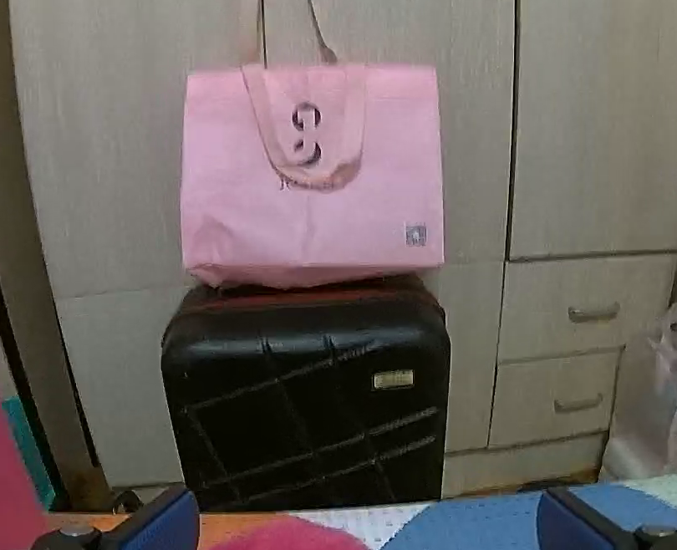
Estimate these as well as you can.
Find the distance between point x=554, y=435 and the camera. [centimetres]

About 109 cm from the camera.

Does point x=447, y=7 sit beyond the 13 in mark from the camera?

Yes

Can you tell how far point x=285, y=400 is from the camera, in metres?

About 0.71 m.

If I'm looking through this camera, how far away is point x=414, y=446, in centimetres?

I'd say 75 cm.

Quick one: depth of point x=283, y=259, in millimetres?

Roughly 721 mm.

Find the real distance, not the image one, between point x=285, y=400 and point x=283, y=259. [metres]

~0.16 m

